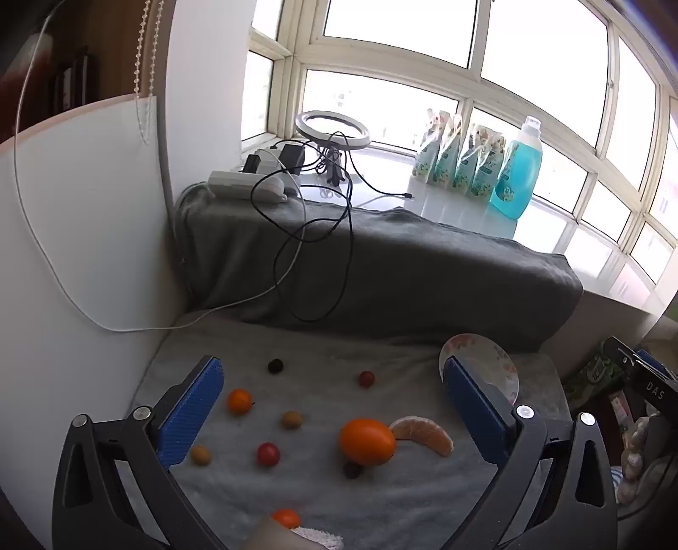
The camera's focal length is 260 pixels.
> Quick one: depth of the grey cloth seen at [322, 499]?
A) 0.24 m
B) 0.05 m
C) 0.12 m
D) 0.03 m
A
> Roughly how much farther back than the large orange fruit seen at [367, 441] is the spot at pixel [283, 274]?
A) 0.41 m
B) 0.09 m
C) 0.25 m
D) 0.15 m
D
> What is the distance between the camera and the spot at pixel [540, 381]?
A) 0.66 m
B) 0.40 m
B
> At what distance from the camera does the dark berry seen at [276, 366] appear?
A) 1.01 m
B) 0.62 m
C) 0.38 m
C
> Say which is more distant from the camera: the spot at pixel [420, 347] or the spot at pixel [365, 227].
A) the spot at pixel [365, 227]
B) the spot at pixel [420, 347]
B
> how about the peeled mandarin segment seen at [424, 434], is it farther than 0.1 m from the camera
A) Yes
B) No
A
